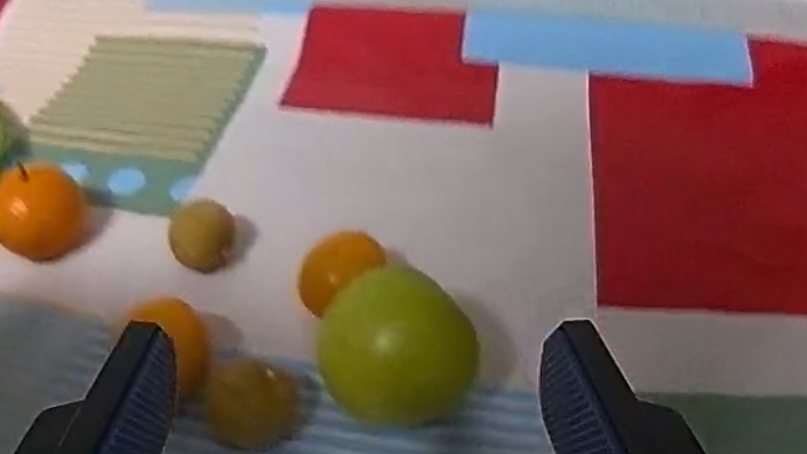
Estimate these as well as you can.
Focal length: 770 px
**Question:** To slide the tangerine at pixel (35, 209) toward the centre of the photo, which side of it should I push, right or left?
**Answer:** Left.

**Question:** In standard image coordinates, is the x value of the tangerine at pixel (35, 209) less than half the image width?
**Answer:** Yes.

